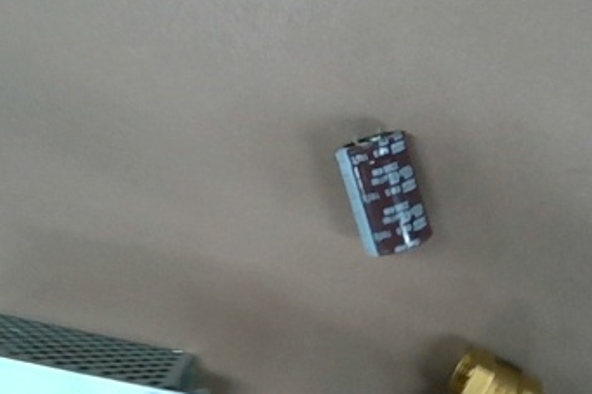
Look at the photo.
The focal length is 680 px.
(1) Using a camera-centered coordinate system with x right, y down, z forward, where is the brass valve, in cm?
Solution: (6.8, 8.1, 28.3)
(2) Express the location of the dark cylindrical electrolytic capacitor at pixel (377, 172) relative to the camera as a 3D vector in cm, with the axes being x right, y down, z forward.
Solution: (2.2, -0.7, 26.8)
